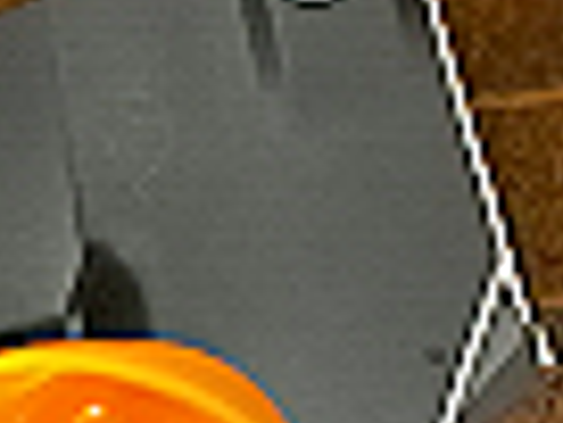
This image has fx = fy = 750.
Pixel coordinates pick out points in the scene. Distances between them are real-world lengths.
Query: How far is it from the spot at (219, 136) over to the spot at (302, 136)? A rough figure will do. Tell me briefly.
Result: approx 5 cm
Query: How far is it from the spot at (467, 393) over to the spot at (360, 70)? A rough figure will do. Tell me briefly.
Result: approx 18 cm
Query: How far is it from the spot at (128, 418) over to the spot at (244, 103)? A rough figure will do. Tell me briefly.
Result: approx 31 cm
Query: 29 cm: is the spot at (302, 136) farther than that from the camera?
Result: Yes
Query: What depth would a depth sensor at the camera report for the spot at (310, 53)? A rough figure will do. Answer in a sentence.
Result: The depth is 43 cm.
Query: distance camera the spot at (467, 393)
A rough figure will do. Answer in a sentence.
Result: I'd say 39 cm.
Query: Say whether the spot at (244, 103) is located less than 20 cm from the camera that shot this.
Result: No
